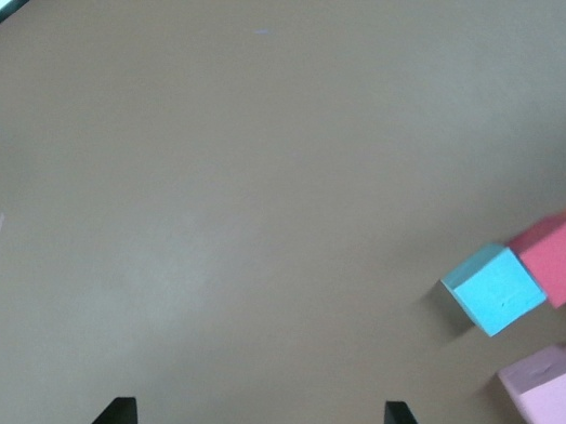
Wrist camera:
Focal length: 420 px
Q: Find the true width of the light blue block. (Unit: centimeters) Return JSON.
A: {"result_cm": 6.6}
